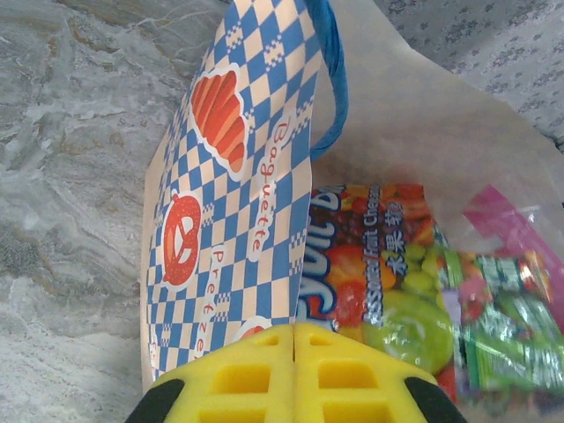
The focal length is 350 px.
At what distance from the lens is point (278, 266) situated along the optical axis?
114 mm

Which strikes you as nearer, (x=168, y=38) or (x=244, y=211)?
(x=244, y=211)

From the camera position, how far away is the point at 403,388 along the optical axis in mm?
59

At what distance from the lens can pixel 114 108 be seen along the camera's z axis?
36.0cm

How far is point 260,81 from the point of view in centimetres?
14.1

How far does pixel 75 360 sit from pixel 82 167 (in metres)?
0.174

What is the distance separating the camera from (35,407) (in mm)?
269

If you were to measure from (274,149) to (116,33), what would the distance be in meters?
0.367

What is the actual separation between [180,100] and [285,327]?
367 mm

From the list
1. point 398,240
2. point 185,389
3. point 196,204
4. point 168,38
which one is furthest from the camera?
point 168,38

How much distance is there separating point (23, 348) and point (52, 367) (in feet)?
0.088

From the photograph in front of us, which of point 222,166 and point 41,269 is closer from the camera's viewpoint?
point 222,166

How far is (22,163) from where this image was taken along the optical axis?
30.9cm

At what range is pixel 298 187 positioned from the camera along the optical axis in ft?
0.354

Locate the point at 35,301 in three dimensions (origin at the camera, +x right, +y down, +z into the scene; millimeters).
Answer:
(-210, 75, 287)

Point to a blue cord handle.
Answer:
(336, 80)

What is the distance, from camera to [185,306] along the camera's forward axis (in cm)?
18.2

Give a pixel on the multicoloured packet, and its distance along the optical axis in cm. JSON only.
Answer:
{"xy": [378, 281], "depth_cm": 19.0}

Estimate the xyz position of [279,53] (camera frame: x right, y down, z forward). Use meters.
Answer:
(-0.003, -0.062, 0.134)
